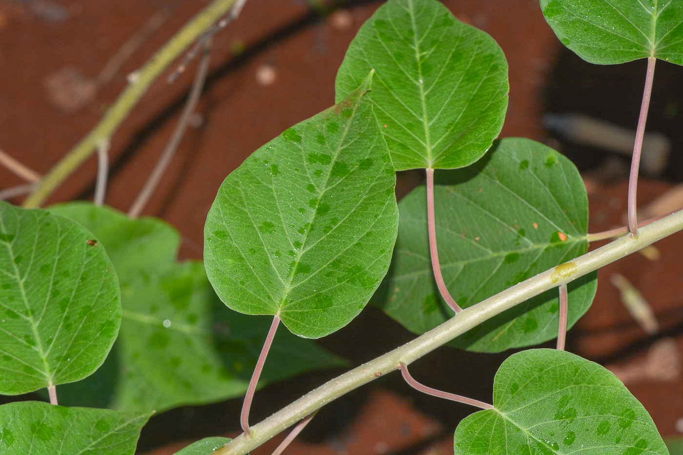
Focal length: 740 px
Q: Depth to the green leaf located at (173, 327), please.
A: around 22.0 cm
